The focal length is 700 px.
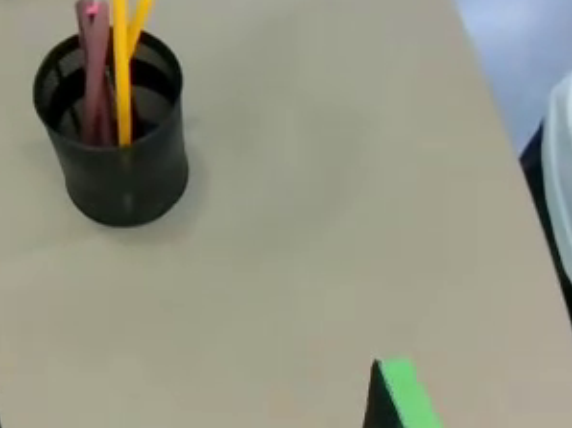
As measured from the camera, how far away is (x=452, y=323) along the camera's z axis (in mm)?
426

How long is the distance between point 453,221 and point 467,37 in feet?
0.532

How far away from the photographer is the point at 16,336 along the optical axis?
1.295 ft

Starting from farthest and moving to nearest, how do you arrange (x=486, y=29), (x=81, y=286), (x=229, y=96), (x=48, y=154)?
(x=486, y=29), (x=229, y=96), (x=48, y=154), (x=81, y=286)

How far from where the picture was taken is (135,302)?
412 millimetres

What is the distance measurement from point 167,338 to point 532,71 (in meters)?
1.591

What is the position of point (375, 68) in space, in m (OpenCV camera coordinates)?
(0.067, -0.106, 0.505)

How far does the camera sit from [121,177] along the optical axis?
0.377 metres

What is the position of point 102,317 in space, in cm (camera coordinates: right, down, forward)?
(-10.9, 6.3, 40.6)

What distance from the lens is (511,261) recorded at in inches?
17.65

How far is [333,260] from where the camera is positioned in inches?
17.24

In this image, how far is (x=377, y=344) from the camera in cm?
41.7

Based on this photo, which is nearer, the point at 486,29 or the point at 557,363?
the point at 557,363

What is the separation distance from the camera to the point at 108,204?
0.405 meters

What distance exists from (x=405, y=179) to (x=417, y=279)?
0.232 feet

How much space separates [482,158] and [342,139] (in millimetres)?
102

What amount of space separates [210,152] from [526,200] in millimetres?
222

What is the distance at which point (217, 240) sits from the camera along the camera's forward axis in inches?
17.13

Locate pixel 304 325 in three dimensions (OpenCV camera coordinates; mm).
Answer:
(12, 67, 418)

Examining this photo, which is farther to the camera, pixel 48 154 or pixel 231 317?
pixel 48 154

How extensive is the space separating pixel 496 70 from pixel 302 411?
1.526m

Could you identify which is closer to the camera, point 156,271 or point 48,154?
point 156,271

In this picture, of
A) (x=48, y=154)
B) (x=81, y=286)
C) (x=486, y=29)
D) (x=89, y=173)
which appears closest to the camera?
(x=89, y=173)
